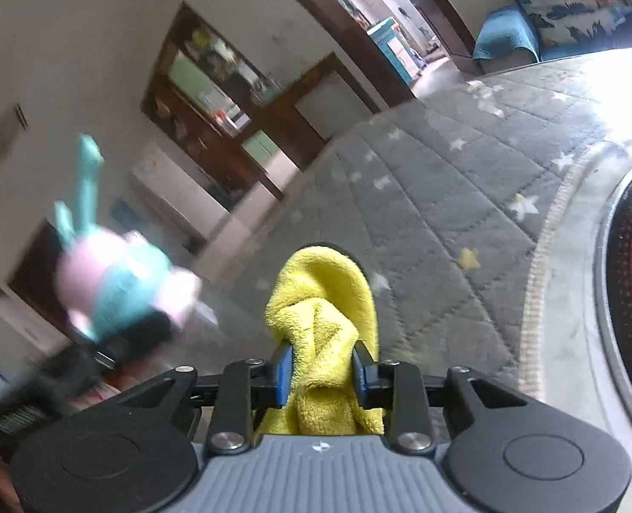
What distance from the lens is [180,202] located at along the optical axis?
4.02 m

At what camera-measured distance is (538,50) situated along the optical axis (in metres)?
0.88

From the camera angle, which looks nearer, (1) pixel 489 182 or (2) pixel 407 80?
(1) pixel 489 182

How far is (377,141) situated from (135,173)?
164.09 inches

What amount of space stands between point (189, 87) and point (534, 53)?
3967 mm

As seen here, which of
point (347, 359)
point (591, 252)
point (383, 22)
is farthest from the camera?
point (383, 22)

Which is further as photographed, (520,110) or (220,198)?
(220,198)

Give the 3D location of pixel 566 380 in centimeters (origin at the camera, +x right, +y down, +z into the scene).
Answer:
(13.6, 6.5, 12.3)

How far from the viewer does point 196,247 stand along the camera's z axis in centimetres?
434.8

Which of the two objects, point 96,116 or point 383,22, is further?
point 96,116

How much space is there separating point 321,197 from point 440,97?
27.1 cm

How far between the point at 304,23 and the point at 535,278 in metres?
2.57

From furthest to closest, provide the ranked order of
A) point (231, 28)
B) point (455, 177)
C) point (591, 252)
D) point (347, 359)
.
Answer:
point (231, 28), point (455, 177), point (591, 252), point (347, 359)

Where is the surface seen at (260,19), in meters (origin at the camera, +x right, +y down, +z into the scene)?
(-0.467, -1.985, 2.095)

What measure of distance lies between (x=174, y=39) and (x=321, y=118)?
197.6cm

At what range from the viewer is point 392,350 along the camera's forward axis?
8.87 inches

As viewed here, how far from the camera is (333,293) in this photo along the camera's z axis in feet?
0.53

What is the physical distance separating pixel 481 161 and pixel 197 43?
350.8 cm

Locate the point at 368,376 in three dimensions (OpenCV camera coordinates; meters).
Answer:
(0.017, 0.038, 0.095)

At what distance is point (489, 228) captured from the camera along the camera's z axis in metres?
0.23

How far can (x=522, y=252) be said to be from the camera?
0.20 meters

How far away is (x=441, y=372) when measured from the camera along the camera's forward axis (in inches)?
7.26

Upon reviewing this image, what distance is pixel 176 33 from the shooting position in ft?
8.47
